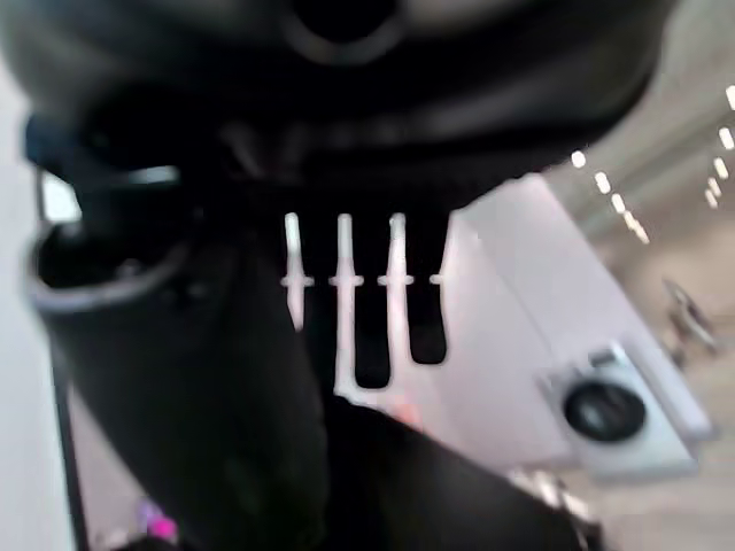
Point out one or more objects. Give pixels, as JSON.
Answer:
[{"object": "dark cloth", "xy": [436, 483]}]

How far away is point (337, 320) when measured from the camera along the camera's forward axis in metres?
0.134

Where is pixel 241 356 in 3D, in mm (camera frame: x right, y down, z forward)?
(-23, 13, 66)

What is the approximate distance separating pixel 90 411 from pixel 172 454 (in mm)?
18

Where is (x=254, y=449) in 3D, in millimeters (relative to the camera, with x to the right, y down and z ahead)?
(-23, 33, 72)

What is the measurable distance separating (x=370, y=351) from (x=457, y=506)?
0.225 feet

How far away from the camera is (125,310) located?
0.185 feet

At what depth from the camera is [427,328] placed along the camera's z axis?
148 mm

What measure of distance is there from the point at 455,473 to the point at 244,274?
7.8cm

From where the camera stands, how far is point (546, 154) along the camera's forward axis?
0.061 m

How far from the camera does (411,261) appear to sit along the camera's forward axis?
0.466 feet

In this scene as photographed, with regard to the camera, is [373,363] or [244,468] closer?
[244,468]

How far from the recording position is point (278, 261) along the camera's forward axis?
0.082 meters

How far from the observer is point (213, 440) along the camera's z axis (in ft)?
0.225

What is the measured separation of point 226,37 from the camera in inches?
2.04

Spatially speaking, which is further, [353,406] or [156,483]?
[353,406]

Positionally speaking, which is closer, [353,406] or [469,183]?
[469,183]

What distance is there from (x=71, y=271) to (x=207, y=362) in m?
0.027
